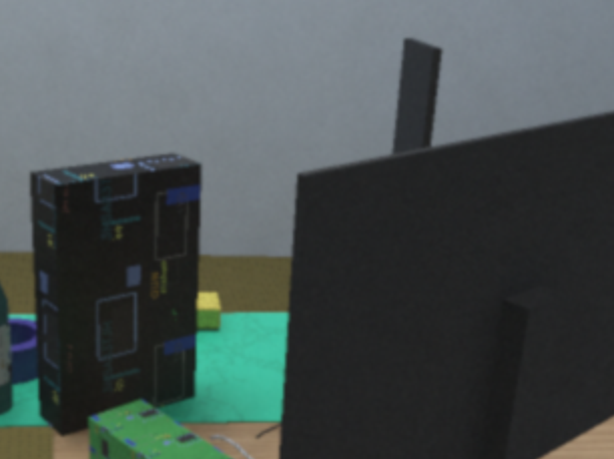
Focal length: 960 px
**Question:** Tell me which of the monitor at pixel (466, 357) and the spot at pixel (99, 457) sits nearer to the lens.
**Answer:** The monitor at pixel (466, 357)

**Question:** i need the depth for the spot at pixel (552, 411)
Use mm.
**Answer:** 952 millimeters

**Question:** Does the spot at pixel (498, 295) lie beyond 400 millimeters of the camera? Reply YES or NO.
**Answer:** YES

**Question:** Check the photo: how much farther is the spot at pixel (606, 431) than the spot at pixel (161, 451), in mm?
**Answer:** 258 millimeters

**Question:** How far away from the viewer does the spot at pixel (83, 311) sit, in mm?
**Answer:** 1050 millimeters

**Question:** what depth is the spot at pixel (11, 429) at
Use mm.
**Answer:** 2721 millimeters

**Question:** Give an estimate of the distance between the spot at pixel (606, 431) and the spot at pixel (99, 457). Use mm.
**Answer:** 620 millimeters

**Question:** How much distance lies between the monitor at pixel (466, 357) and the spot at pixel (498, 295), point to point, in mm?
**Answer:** 59 millimeters

